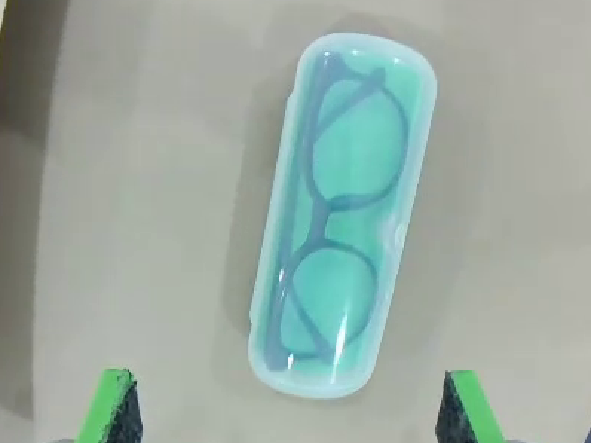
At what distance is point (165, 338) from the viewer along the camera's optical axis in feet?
0.862

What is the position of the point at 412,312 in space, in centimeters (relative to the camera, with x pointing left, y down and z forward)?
(-5.9, 4.6, 26.6)

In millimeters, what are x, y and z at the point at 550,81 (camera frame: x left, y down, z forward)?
(-128, -72, 245)

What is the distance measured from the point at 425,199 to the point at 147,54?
0.149 metres

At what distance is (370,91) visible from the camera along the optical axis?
0.221 metres

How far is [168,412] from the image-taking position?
272 millimetres

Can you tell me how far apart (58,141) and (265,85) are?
4.05 inches

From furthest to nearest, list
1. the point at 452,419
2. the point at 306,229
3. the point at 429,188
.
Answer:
1. the point at 429,188
2. the point at 306,229
3. the point at 452,419

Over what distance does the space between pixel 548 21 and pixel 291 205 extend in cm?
16.1

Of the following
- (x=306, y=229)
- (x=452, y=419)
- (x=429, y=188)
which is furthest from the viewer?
(x=429, y=188)

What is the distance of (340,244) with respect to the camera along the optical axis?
0.234 metres

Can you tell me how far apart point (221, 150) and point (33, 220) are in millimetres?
102

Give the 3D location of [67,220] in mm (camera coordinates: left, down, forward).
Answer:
(112, -1, 248)

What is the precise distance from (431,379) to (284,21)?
7.77 inches

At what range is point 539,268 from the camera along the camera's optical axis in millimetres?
264

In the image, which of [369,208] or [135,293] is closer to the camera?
[369,208]

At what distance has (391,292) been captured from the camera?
246 millimetres

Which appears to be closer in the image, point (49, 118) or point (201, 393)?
point (49, 118)

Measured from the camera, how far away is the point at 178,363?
0.873 ft

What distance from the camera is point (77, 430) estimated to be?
27.3cm

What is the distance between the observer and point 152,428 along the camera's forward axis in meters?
0.274

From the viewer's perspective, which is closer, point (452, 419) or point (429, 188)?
point (452, 419)

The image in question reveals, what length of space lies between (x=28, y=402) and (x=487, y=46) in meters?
0.309
